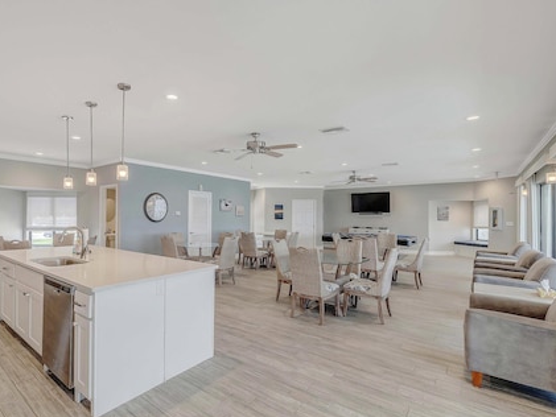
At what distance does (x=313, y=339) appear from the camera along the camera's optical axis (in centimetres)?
363

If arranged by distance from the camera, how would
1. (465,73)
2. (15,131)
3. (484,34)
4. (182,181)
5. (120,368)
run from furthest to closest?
(182,181) > (15,131) > (465,73) > (484,34) > (120,368)

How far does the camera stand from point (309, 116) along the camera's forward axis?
4.12 m

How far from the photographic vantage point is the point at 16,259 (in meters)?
2.83

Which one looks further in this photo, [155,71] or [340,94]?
[340,94]

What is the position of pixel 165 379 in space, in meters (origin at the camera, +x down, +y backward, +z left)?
(1.46, -2.44, 0.98)

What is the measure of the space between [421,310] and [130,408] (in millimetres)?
4426

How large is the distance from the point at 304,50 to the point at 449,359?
3.22 meters

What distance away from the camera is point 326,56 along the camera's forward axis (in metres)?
2.58

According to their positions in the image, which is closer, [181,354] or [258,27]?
[258,27]

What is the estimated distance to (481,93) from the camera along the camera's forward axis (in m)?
3.63

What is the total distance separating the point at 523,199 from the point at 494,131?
4.24m

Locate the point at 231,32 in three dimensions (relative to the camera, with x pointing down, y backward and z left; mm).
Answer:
(-1210, -2137, 350)

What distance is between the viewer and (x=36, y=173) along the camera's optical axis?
601 cm

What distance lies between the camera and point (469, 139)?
575 cm

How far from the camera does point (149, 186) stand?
688 centimetres

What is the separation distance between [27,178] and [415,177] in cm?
1125

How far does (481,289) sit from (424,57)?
2581 mm

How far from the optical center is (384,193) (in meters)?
13.5

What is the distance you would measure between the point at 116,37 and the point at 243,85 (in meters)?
1.24

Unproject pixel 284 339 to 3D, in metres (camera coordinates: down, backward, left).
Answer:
(1.51, -3.56, -0.02)

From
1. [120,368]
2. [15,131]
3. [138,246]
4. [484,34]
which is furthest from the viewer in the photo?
[138,246]

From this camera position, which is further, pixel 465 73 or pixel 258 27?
pixel 465 73
